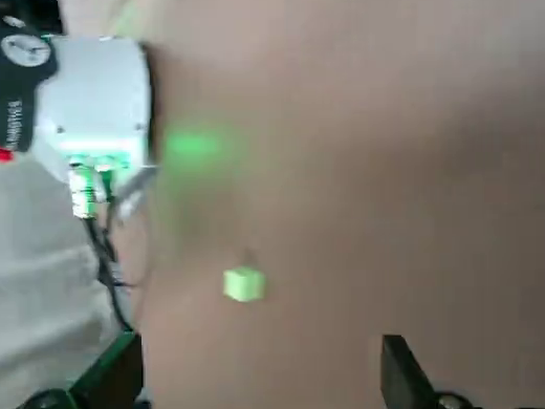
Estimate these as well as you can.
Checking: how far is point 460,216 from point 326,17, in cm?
About 14.4 centimeters
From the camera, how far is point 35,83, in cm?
About 39.3 centimeters
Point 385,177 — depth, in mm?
About 224 millimeters
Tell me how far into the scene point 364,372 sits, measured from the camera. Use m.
About 0.243 meters
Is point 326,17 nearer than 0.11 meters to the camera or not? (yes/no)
No
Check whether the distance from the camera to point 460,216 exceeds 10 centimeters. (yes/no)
Yes
